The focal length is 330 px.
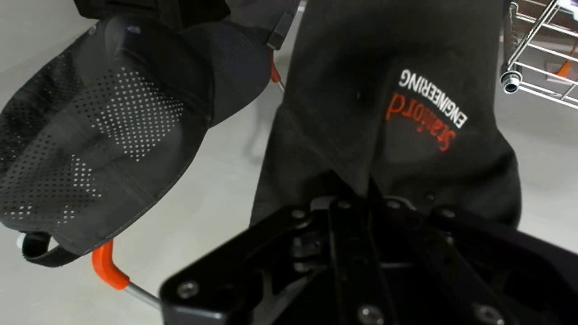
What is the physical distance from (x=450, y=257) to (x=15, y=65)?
5.074 feet

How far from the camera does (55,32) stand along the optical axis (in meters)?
1.276

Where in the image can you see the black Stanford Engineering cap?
(420,158)

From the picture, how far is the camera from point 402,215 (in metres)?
0.119

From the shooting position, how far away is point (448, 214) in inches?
4.70

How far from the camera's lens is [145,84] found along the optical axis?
238 millimetres

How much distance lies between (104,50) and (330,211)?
0.788 feet

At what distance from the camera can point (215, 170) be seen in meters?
0.831

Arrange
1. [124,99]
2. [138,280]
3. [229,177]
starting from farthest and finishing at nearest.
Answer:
[229,177] → [138,280] → [124,99]

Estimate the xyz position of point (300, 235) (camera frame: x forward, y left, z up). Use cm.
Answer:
(11.8, -0.3, -2.6)

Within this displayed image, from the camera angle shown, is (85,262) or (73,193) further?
(85,262)

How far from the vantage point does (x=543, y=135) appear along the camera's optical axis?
909 mm

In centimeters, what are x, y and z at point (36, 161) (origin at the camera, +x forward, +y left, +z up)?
(22.7, 17.4, 0.1)

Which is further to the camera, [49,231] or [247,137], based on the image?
[247,137]

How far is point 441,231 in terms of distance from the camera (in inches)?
4.15

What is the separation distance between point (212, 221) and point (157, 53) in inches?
20.53

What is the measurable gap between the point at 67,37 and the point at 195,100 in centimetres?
140.0

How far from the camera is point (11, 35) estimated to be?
3.798ft
